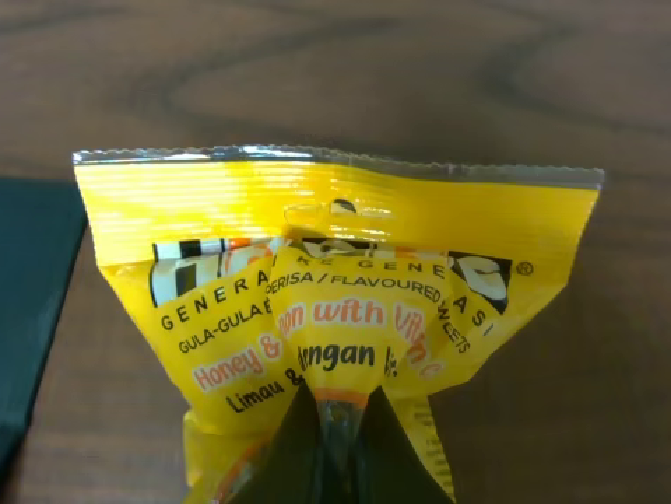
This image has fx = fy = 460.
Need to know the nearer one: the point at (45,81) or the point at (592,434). the point at (592,434)
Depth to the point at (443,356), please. around 4.2 inches
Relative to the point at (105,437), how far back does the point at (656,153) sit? around 1.5 inches
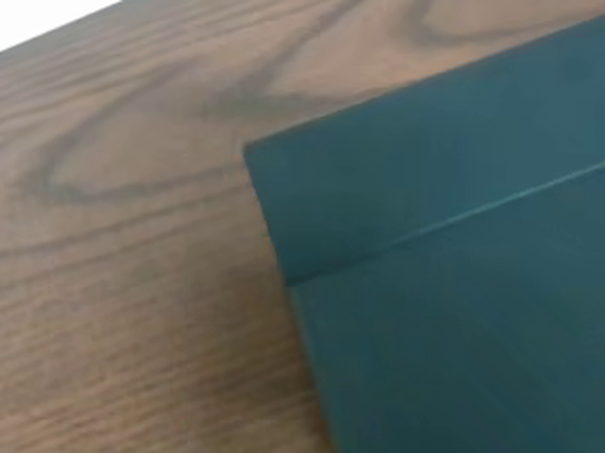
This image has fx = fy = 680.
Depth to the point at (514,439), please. around 7.7 inches
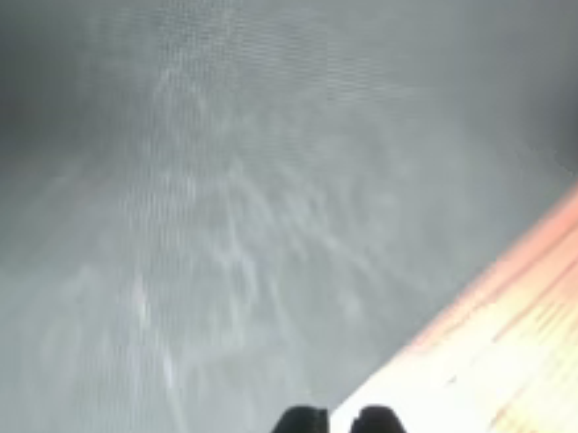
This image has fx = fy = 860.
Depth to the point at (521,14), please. around 6.9 inches
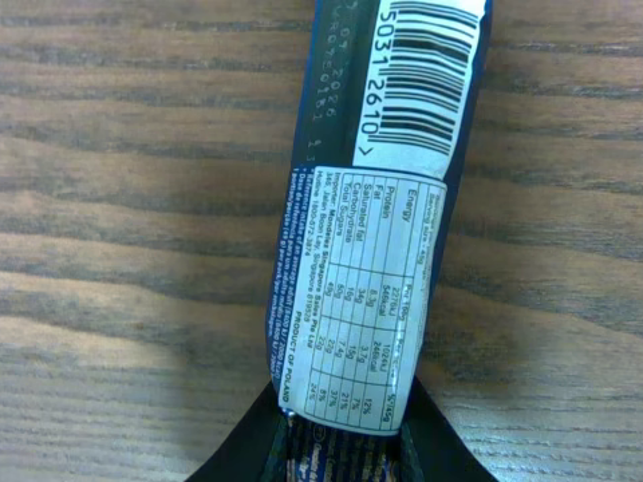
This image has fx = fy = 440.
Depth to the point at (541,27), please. around 3.5 inches
